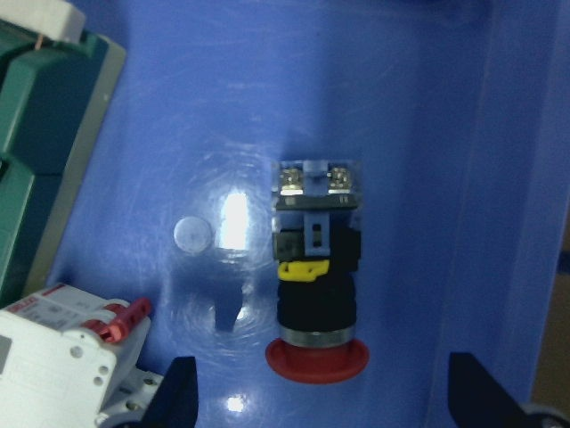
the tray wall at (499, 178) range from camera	15.7 centimetres.
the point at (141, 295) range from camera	17.3 centimetres.
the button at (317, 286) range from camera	14.1 centimetres.
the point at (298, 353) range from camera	14.7 centimetres.
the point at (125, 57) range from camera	16.1 centimetres.
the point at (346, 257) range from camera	13.9 centimetres.
